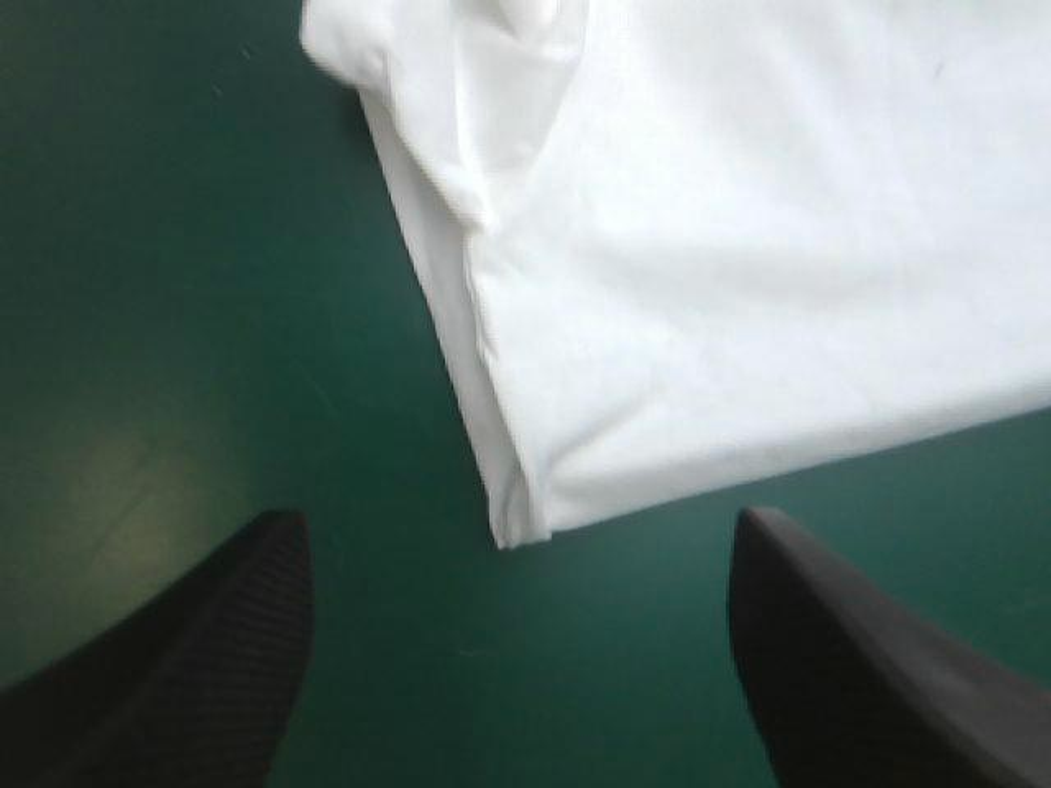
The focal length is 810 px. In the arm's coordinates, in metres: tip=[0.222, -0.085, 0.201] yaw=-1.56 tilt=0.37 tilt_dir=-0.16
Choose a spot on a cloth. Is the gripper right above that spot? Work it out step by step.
Cloth: at (728, 242)
Spot straight below the gripper: (496, 458)
Gap right in the picture ≈ 0.073 m
Gap up in the picture ≈ 0.064 m
Picture right, in the arm's axes = (cos(yaw), sin(yaw)) = (cos(-1.56), sin(-1.56)) = (0.011, -1.000)
Picture up, in the arm's axes = (-sin(yaw), cos(yaw)) = (1.000, 0.011)
Move = gap right * picture right + gap up * picture up = 0.073 * (0.011, -1.000) + 0.064 * (1.000, 0.011) = (0.065, -0.072) m
Target = tip + move = (0.222, -0.085) + (0.065, -0.072) = (0.287, -0.157) m
Length of the move = sqrt(0.065^2 + (-0.072)^2) = 0.097 m
Lined up (within 0.02 m)? 0.097 >= 0.02, so no
